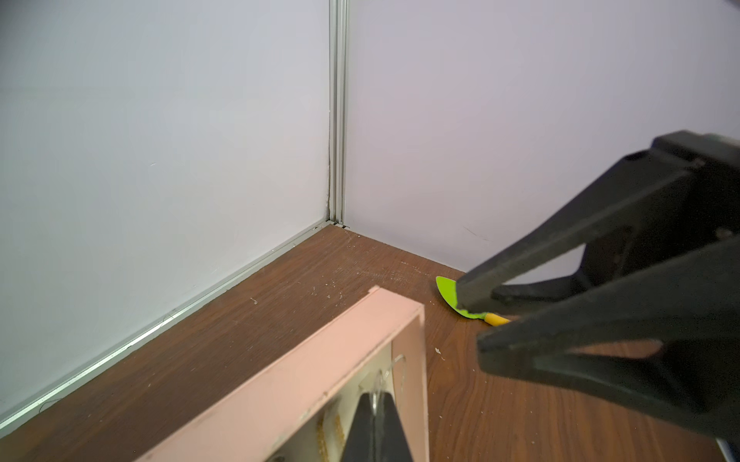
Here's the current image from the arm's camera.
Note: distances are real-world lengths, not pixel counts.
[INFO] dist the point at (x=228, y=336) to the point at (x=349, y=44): 21.5 inches.
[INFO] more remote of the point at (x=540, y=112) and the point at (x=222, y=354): The point at (x=540, y=112).
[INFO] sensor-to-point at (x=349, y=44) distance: 20.4 inches.
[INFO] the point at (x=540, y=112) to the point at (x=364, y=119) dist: 13.0 inches.
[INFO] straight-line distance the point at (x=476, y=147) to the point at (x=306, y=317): 16.7 inches.
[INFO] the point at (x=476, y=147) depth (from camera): 19.5 inches.
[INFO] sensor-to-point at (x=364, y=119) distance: 22.3 inches.
